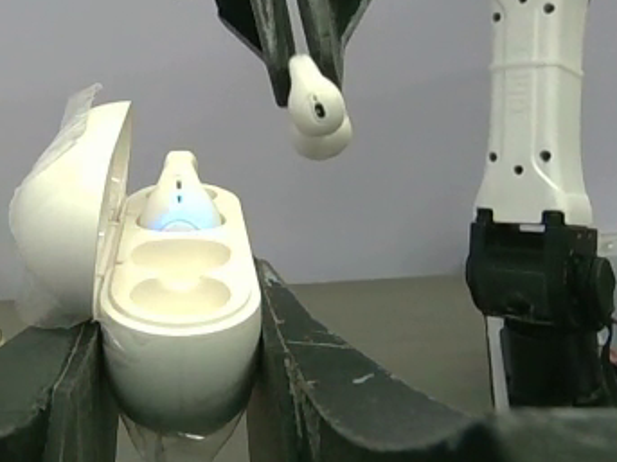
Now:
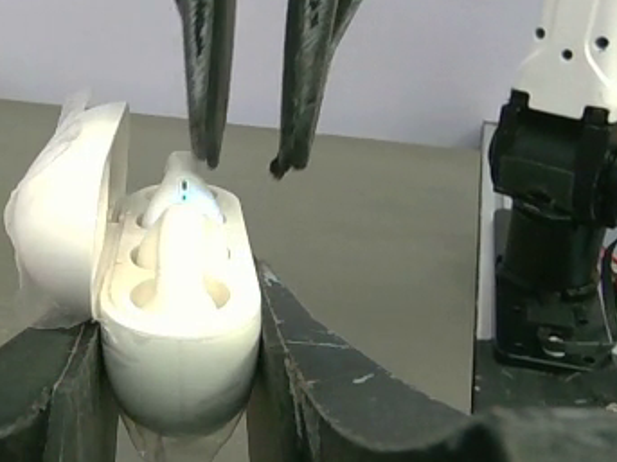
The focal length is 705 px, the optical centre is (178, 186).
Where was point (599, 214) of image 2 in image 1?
[581, 320]
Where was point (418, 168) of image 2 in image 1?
[422, 301]
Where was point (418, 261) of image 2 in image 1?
[433, 394]
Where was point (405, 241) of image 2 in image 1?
[419, 376]
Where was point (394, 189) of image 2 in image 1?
[403, 326]
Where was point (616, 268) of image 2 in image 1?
out of view
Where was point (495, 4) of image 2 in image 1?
[458, 138]
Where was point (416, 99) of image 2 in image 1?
[410, 235]
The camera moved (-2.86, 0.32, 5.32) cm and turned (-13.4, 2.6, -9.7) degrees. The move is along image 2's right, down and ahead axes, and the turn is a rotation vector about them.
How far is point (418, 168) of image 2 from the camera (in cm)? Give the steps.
Match in image 1: (422, 301)
Lens distortion: small
Corrected for the turn = (422, 301) rotated by (13.4, -2.6, 9.7) degrees = (375, 171)
Parallax in x = 375 - 418 = -43 px
Pixels from centre = 375 - 178 = 197 px
Depth = (focal length × move right - pixels from centre × move ahead) / parallax = (705 × (-2.86) - 197 × 5.32) / (-43) = (-2016.3 - 1048.04) / (-43) = -3064.34 / (-43) = 71.3 cm
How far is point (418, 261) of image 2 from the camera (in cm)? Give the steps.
Match in image 1: (433, 394)
Lens distortion: small
Corrected for the turn = (433, 394) rotated by (13.4, -2.6, 9.7) degrees = (364, 257)
Parallax in x = 364 - 418 = -54 px
Pixels from centre = 364 - 178 = 186 px
Depth = (focal length × move right - pixels from centre × move ahead) / parallax = (705 × (-2.86) - 186 × 5.32) / (-54) = (-2016.3 - 989.52) / (-54) = -3005.82 / (-54) = 55.7 cm
